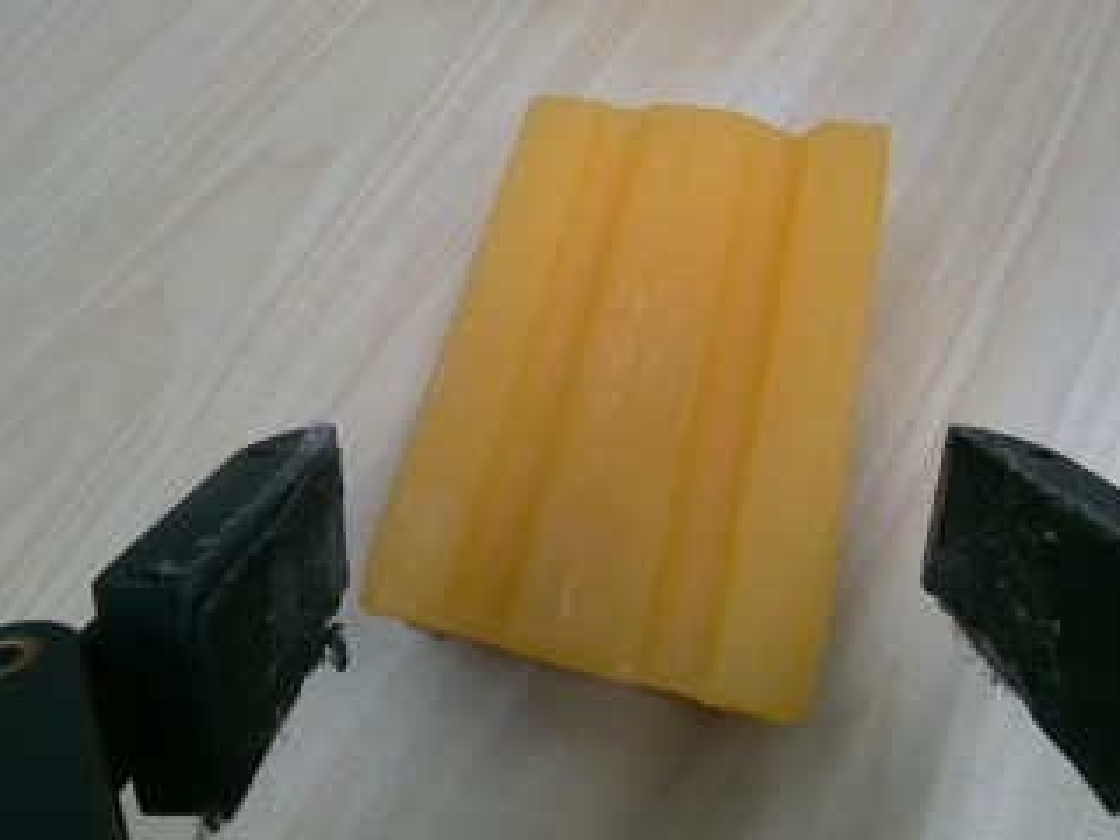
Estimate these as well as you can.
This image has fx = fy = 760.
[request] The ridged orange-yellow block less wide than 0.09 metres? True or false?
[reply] True
